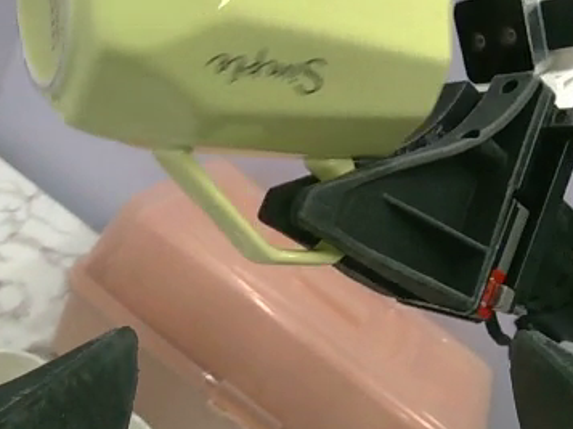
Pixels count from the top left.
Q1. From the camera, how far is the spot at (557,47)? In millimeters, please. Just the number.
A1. 282

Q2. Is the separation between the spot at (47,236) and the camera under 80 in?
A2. yes

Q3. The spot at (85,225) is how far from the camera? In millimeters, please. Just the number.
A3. 860

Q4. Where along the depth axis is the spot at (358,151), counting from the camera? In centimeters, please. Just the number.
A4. 21.5

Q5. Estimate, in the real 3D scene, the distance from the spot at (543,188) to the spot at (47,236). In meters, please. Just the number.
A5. 0.680

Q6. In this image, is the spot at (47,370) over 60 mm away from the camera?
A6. yes

